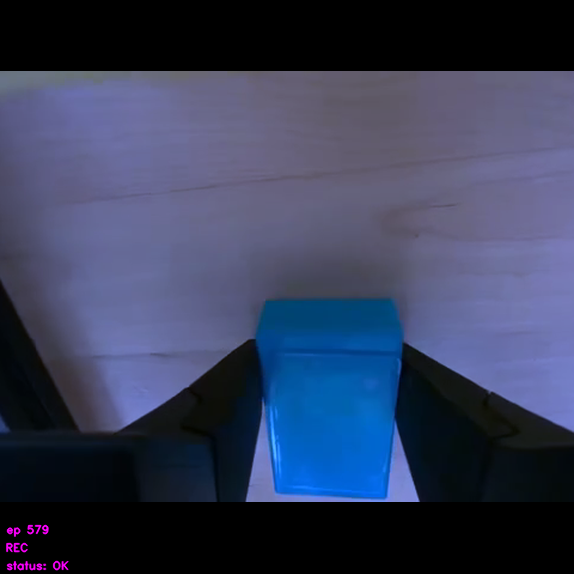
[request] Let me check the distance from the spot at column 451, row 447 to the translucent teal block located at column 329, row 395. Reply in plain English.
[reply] Just about 3.2 centimeters.
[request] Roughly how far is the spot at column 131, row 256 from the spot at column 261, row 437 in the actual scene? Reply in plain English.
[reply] roughly 7.1 centimeters
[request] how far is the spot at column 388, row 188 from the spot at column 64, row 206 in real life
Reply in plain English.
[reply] Estimated: 7.9 centimeters.
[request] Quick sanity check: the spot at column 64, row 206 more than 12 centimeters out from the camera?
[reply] No
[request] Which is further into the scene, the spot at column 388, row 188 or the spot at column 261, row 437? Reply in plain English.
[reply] The farther one is the spot at column 261, row 437.
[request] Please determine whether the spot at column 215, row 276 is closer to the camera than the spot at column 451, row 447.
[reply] No
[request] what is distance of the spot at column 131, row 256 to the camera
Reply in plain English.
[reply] 10.2 centimeters from the camera.
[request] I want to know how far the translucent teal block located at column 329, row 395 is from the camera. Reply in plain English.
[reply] It's roughly 9.6 centimeters from the lens.
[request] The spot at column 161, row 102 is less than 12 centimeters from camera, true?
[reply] Yes
